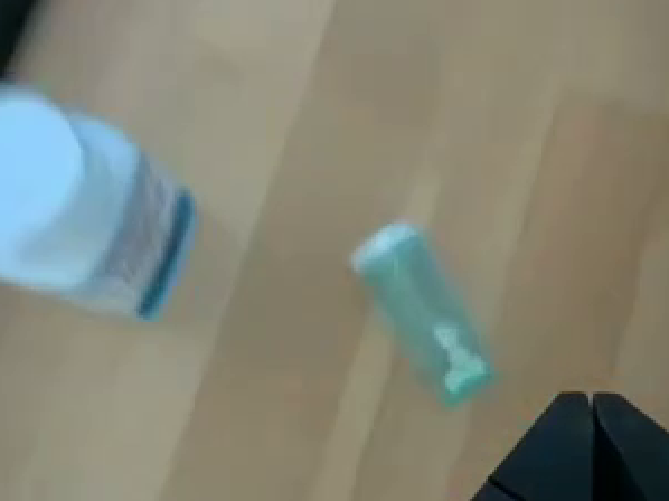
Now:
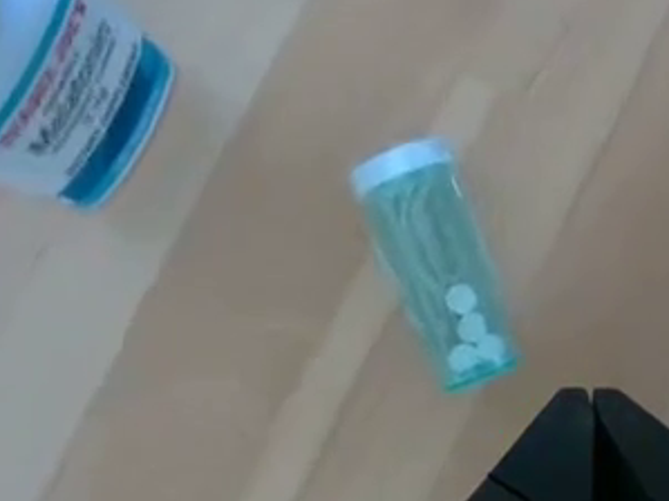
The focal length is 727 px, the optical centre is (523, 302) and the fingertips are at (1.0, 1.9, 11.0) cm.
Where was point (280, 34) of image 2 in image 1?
[273, 165]
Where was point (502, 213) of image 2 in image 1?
[464, 267]
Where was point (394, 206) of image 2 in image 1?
[387, 273]
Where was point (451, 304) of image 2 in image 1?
[440, 339]
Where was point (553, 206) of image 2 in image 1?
[501, 255]
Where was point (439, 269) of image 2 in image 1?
[427, 315]
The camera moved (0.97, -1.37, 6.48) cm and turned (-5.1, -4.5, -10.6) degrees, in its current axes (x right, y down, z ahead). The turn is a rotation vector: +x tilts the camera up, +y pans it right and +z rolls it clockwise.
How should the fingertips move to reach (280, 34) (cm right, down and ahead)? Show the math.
In image 1: (273, 165)
Lens distortion: small
With the camera's turn undone = (273, 165) rotated by (5.1, 4.5, 10.6) degrees = (365, 62)
Parallax in x = 365 - 280 = 85 px
Pixels from centre = 365 - 523 = -158 px
Depth = (focal length * move right - pixels from centre * move ahead) / parallax = (727 * 0.97 - (-158) * 6.48) / 85 = (705.19 - (-1023.84)) / 85 = 1729.03 / 85 = 20.3 cm
Right of the camera = (x - centre x) * depth / focal length = (280 - 523) * 20.3 / 727 = -6.8 cm
Down from the camera = (y - centre y) * depth / focal length = (34 - 302) * 20.3 / 727 = -7.5 cm
Offset = (right, down, depth) - fingertips = (-6.8, -7.5, 20.3) - (1.0, 1.9, 11.0) = (-7.8, -9.4, 9.3) cm
Between the fingers? no
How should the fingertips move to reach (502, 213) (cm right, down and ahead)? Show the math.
In image 1: (464, 267)
Lens distortion: small
With the camera's turn undone = (464, 267) rotated by (5.1, 4.5, 10.6) degrees = (534, 197)
Parallax in x = 534 - 502 = 32 px
Pixels from centre = 534 - 523 = 11 px
Depth = (focal length * move right - pixels from centre * move ahead) / parallax = (727 * 0.97 - 11 * 6.48) / 32 = (705.19 - 71.28) / 32 = 633.91 / 32 = 19.8 cm
Right of the camera = (x - centre x) * depth / focal length = (502 - 523) * 19.8 / 727 = -0.6 cm
Down from the camera = (y - centre y) * depth / focal length = (213 - 302) * 19.8 / 727 = -2.4 cm
Offset = (right, down, depth) - fingertips = (-0.6, -2.4, 19.8) - (1.0, 1.9, 11.0) = (-1.6, -4.3, 8.8) cm
Between the fingers? no
